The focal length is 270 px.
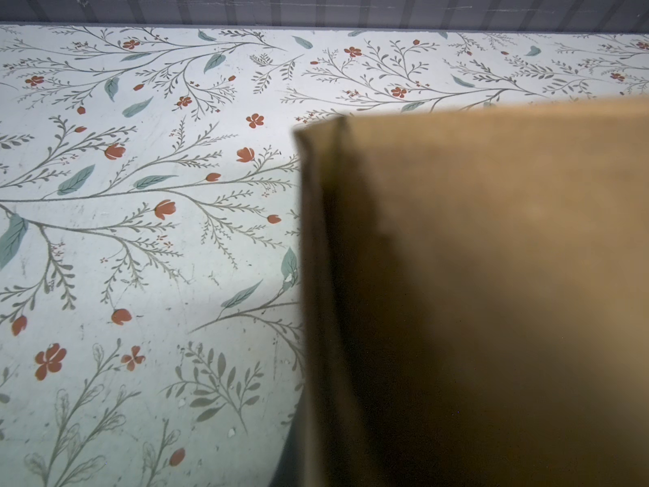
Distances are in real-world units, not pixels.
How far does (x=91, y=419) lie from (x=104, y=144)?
0.19 metres

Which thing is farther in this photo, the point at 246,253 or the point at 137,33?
the point at 137,33

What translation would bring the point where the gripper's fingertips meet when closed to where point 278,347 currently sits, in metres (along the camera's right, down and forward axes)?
(-0.025, 0.007, 0.068)

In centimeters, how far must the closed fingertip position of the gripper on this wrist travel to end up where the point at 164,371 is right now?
10.6

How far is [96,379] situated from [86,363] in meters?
0.01

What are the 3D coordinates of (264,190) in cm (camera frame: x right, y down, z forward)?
(-4.7, -3.8, 21.2)

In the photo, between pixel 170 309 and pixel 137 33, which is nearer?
pixel 170 309

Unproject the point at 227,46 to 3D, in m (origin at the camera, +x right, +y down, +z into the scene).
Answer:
(-0.105, -0.199, 0.294)

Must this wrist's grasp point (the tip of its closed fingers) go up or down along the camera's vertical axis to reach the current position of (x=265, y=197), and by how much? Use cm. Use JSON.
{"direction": "up", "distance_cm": 8.4}

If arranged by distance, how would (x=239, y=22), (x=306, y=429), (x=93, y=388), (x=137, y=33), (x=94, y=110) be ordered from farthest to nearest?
(x=239, y=22), (x=137, y=33), (x=94, y=110), (x=93, y=388), (x=306, y=429)

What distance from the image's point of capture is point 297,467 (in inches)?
2.42

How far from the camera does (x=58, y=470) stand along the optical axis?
129 millimetres

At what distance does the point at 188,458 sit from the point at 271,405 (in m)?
0.04

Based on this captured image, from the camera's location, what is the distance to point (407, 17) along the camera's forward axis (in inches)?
14.27

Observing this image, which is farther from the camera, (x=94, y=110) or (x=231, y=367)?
(x=94, y=110)

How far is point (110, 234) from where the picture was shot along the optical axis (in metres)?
0.19

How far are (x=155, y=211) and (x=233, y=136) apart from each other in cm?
8.8

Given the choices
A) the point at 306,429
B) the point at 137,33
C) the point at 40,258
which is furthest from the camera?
the point at 137,33

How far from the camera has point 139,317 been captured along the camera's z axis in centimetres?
16.3

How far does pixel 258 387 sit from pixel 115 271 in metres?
0.12

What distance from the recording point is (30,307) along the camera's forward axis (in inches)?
6.36

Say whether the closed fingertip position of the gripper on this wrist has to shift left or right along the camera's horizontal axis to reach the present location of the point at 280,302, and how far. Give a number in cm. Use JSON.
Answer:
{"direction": "left", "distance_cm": 2.5}

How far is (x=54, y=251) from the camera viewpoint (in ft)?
0.58

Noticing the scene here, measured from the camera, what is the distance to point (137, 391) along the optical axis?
5.77 inches

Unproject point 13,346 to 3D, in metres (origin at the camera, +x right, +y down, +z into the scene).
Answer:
(-0.177, 0.055, 0.151)

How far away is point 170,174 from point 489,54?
363mm

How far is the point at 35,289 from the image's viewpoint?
16.6 cm
